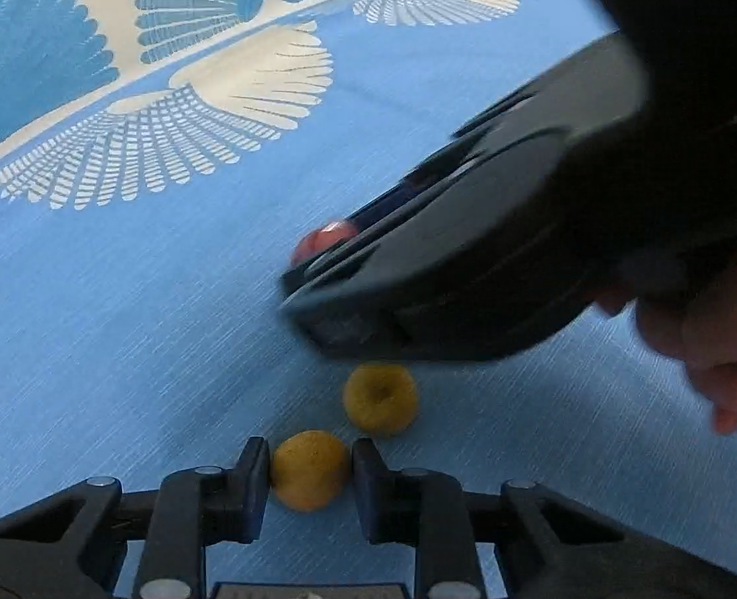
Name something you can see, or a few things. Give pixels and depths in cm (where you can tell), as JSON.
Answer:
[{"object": "blue cloth", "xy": [129, 319], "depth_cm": 20.3}, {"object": "small yellow fruit", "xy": [309, 469], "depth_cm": 13.3}, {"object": "red fruit", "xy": [327, 238]}]

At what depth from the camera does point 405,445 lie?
0.169 meters

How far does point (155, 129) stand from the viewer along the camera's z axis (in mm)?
291

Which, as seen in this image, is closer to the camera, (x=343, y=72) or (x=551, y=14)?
(x=343, y=72)

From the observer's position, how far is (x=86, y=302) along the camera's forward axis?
209mm

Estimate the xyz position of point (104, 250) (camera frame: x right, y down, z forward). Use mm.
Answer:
(-136, -27, 229)

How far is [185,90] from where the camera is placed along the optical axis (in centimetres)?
31.9

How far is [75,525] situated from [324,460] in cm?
7.8

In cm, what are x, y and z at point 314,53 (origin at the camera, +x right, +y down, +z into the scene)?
(-3.8, -19.2, 34.8)

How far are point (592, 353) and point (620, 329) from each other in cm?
2.1

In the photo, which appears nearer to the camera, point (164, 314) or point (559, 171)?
point (559, 171)

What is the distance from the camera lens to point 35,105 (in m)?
0.273

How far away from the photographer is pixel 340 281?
110 mm

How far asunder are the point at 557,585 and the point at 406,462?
0.109m

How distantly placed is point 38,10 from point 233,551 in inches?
14.10

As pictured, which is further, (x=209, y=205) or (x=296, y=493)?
(x=209, y=205)

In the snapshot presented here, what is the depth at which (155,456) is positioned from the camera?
165 mm

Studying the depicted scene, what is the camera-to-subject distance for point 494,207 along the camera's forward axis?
0.076 m
